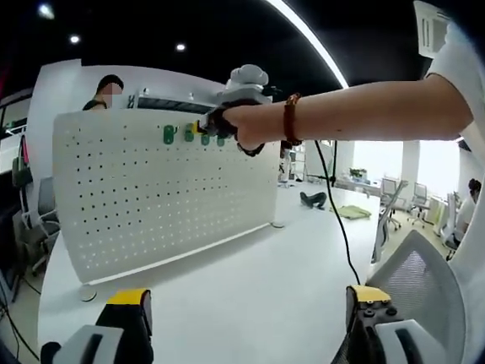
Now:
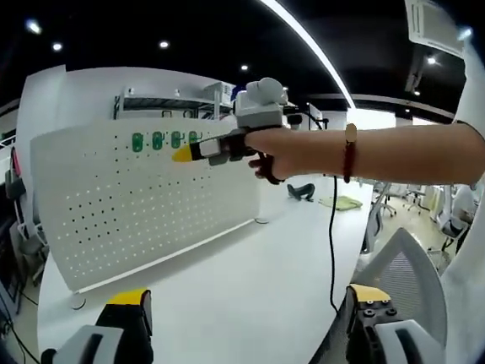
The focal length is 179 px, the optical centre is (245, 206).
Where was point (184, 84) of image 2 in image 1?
[197, 89]
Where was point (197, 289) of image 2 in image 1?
[213, 288]
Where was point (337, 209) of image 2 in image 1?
[347, 217]
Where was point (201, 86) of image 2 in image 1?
[213, 92]
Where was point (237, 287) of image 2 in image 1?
[254, 288]
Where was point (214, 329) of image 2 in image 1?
[232, 330]
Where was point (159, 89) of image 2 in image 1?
[172, 91]
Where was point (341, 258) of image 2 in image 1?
[353, 264]
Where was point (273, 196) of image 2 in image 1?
[287, 201]
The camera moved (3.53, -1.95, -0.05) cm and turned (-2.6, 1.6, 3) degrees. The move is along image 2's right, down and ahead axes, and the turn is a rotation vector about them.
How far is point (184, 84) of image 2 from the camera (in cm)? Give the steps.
Same point in image 1: (197, 89)
Lens distortion: too large to triangulate
Depth ≈ 254.4 cm
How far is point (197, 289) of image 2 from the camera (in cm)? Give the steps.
Same point in image 1: (213, 288)
Lens distortion: too large to triangulate
Depth ≈ 35.3 cm
